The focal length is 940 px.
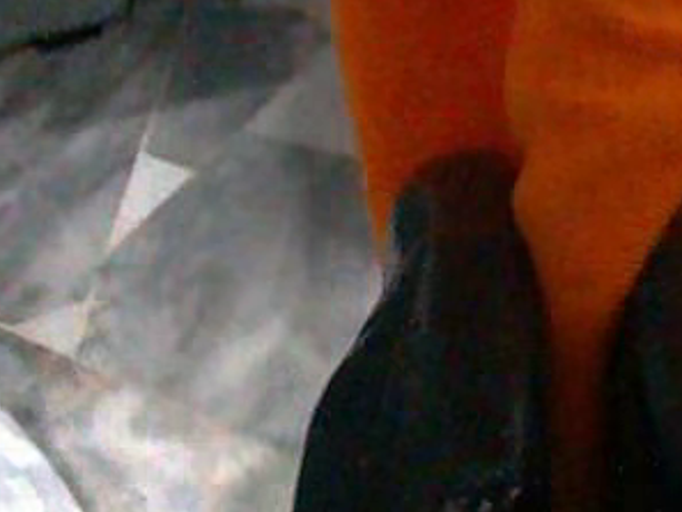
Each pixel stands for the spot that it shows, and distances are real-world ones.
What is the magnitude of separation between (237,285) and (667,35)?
924mm

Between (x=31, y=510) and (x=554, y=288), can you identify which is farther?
(x=31, y=510)

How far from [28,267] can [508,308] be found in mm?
1148

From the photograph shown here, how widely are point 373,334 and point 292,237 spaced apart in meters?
0.906

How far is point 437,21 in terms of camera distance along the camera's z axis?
0.294 feet

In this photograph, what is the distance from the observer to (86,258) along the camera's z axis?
1.109 meters

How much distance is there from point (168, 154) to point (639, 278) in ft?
3.515

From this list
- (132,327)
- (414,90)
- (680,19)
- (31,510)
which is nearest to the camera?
(680,19)

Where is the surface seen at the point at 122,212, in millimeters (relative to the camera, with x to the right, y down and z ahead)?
(-244, -53, 1108)

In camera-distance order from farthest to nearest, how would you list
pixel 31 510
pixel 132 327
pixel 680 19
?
pixel 132 327 > pixel 31 510 > pixel 680 19

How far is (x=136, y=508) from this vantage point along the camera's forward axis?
945mm

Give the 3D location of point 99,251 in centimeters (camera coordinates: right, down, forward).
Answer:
(-26.6, -0.9, 110.2)

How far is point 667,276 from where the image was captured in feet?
0.215

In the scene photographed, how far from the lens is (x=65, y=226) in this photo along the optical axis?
3.767 feet

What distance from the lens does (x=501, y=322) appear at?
0.062 metres

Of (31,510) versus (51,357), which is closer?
(31,510)

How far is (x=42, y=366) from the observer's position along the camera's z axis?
3.534 ft

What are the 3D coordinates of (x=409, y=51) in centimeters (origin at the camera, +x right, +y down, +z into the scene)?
(0.7, -2.1, 9.3)

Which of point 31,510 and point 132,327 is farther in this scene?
point 132,327

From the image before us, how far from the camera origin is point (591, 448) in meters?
0.070

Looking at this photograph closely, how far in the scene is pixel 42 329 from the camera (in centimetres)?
109.9

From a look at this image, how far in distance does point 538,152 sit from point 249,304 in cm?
90.3
